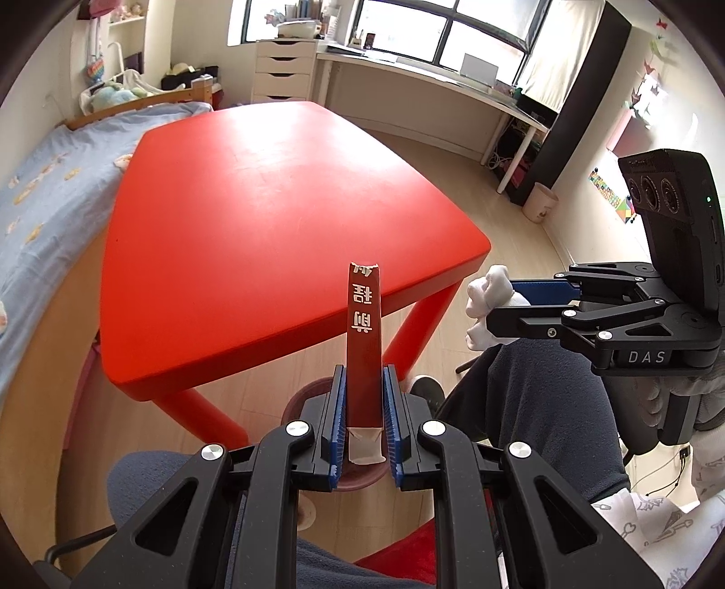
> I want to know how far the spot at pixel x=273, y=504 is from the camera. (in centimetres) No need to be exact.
~5 cm
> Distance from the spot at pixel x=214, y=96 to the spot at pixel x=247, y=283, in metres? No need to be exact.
~2.20 m
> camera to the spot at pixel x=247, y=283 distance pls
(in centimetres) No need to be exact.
~26 cm
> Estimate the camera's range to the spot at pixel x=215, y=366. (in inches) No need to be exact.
~9 in
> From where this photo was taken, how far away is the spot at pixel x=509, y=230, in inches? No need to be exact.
~55 in
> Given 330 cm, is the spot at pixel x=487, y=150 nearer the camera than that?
yes
